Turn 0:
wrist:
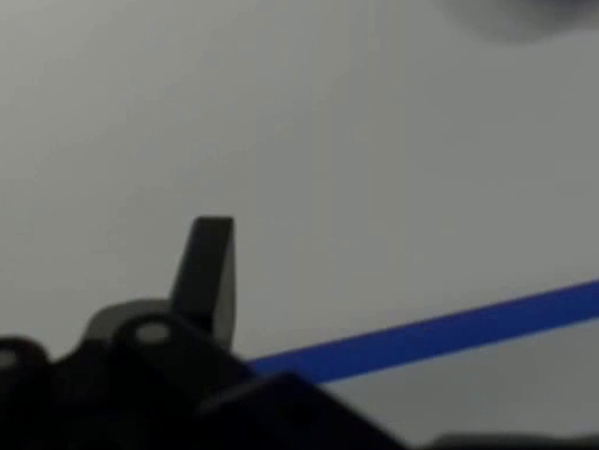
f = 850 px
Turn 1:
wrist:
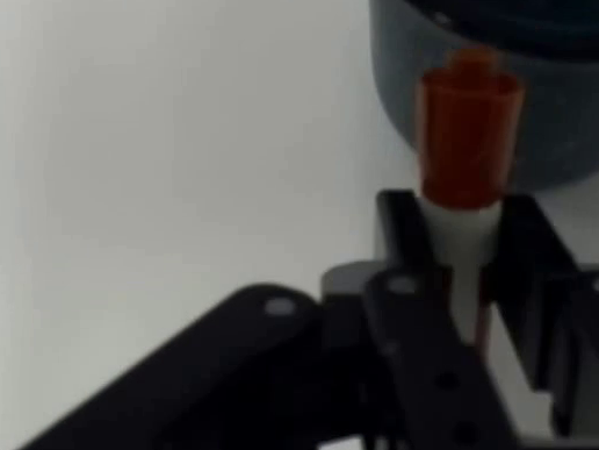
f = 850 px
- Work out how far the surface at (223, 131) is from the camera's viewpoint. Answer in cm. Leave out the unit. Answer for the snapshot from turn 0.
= 45.1
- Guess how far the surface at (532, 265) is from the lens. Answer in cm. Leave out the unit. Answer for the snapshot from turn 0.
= 49.8
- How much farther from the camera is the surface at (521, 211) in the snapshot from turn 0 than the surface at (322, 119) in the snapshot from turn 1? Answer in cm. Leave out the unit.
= 20.6
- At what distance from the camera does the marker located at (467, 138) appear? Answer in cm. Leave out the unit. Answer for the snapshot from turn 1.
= 15.0
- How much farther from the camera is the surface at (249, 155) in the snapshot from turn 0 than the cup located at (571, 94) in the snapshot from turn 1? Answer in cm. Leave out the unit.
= 24.8
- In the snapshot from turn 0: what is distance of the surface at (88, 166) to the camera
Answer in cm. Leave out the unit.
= 44.2
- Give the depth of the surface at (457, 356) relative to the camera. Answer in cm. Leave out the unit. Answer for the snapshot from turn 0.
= 49.9
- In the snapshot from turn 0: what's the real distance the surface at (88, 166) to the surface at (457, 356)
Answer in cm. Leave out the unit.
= 23.4
